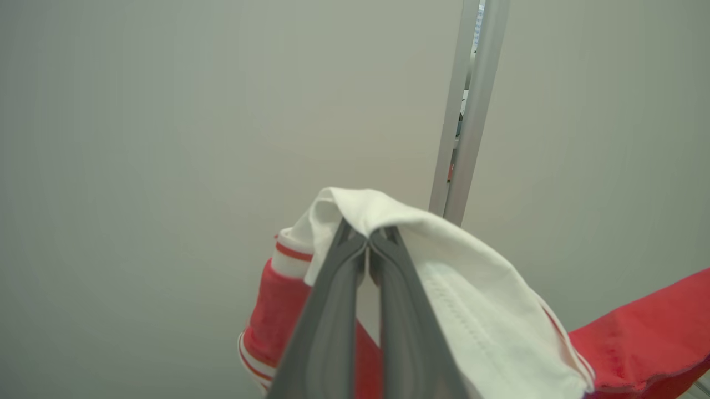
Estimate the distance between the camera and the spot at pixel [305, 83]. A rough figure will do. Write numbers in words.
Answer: forty-three centimetres
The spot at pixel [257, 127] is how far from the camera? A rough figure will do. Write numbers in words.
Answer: forty-three centimetres
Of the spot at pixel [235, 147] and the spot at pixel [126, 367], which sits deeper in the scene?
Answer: the spot at pixel [126, 367]
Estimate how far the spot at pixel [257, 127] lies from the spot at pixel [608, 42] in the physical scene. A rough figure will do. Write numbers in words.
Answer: sixty-six centimetres
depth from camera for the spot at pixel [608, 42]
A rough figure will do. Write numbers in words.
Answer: forty-eight centimetres
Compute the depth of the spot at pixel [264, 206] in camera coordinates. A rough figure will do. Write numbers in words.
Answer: forty-eight centimetres
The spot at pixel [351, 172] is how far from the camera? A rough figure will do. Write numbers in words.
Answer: forty-eight centimetres
